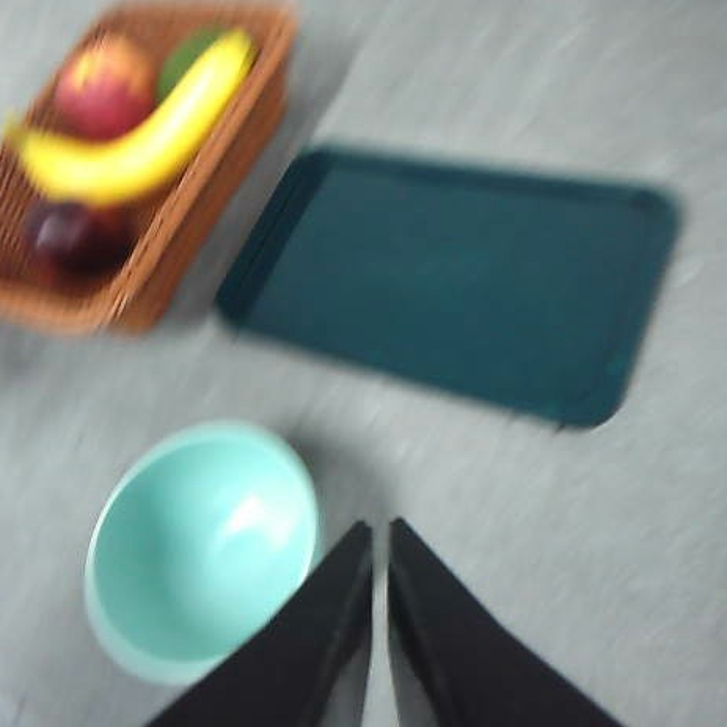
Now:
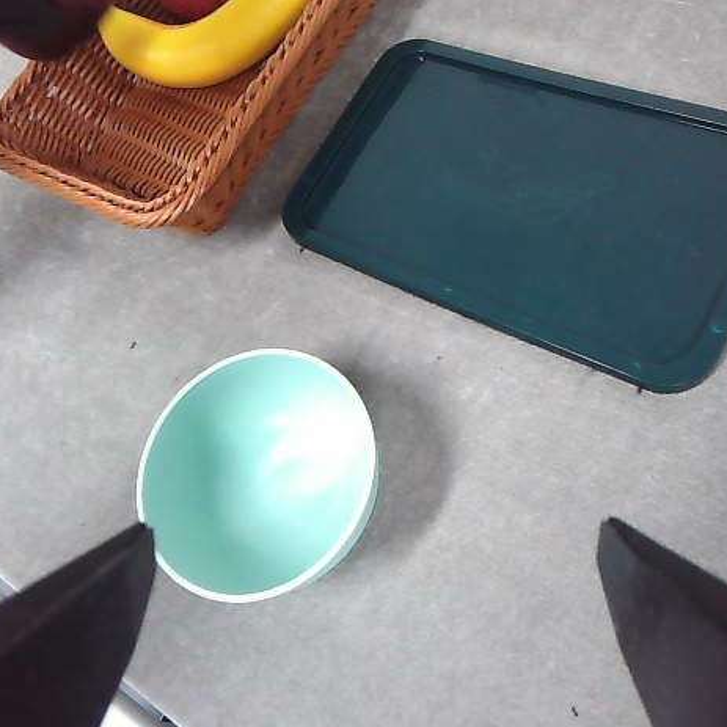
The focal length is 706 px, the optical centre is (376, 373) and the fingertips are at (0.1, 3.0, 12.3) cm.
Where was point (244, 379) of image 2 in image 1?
[187, 464]
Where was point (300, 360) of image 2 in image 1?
[239, 440]
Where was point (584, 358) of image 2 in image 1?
[506, 407]
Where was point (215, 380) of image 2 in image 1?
[158, 468]
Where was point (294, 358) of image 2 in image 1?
[233, 439]
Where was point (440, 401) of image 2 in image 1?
[378, 461]
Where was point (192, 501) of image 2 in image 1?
[144, 585]
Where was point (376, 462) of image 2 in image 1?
[319, 526]
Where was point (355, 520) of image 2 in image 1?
[301, 581]
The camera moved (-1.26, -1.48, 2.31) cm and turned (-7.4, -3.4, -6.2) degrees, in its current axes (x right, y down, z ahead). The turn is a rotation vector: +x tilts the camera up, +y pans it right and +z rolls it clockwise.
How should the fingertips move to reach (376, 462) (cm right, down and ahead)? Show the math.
Same point in image 1: (319, 526)
Lens distortion: small
Without the rotation = (319, 526) rotated by (7.4, 3.4, 6.2) degrees = (351, 428)
Shift in y = 428 - 462 = -34 px
Pixels from centre = 428 - 373 = 55 px
Depth = (focal length * move down - pixels from centre * move ahead) / shift = (706 * (-1.48) - 55 * 2.31) / (-34) = (-1044.88 - 127.05) / (-34) = -1171.93 / (-34) = 34.5 cm
Right of the camera = (x - centre x) * depth / focal length = (376 - 376) * 34.5 / 706 = 0.0 cm
Down from the camera = (y - centre y) * depth / focal length = (462 - 373) * 34.5 / 706 = 4.3 cm
Offset = (right, down, depth) - fingertips = (0.0, 4.3, 34.5) - (0.1, 3.0, 12.3) = (-0.1, 1.3, 22.2) cm
Is that point where the fingertips would close? no
